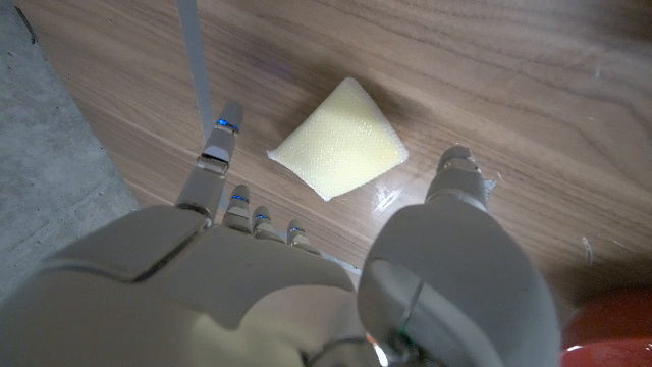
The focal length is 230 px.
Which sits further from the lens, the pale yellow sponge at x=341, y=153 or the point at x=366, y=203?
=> the point at x=366, y=203
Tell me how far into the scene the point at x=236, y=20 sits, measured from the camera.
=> about 0.162 metres
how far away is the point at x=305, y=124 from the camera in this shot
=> about 0.188 metres
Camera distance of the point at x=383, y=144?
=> about 0.172 metres
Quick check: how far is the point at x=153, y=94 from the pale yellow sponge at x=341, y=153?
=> about 0.214 metres
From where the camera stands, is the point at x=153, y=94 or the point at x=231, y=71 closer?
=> the point at x=231, y=71
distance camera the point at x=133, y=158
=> about 0.345 metres
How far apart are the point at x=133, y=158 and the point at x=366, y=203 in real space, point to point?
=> about 0.356 metres
